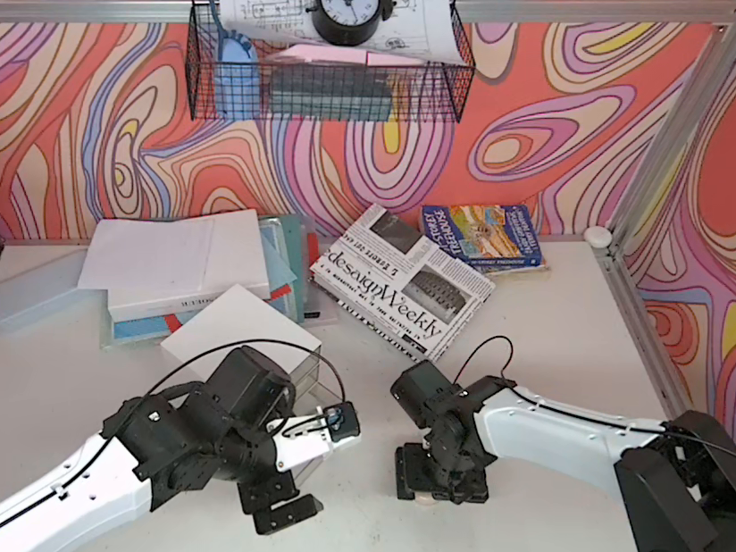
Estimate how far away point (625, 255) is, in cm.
126.2
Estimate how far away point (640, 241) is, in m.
1.21
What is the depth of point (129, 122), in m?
1.08
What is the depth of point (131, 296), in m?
1.07
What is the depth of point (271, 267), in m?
1.12
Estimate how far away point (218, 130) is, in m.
1.09
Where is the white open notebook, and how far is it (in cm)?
(142, 265), 111.3 cm
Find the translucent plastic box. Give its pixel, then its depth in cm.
(33, 287), 114.9 cm
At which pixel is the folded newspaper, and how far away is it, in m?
(387, 272), 1.086 m
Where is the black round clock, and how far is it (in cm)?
(351, 3), 81.2 cm
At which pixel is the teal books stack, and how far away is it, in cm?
(293, 273), 111.6 cm
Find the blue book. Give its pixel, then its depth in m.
(499, 237), 1.165 m
